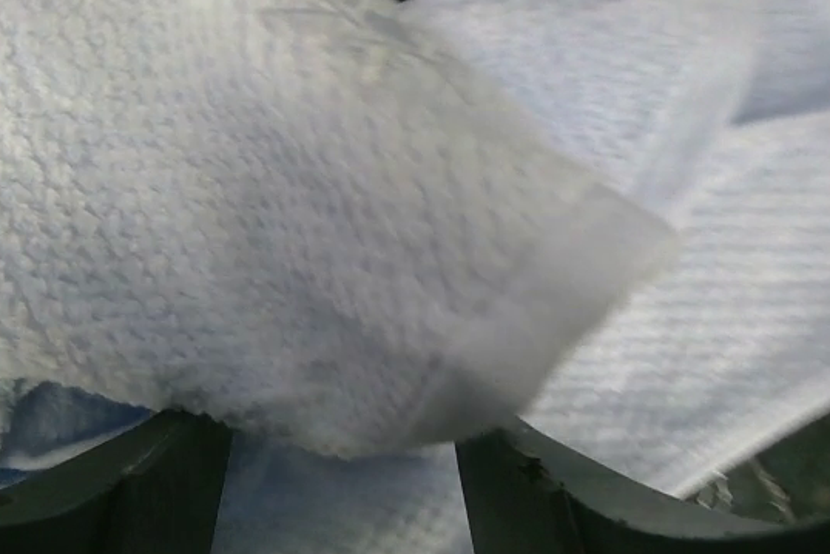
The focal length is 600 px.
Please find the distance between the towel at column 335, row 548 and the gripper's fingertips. Approximately 3.4 cm
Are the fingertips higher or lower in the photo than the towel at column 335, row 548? Higher
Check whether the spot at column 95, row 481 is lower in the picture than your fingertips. Yes
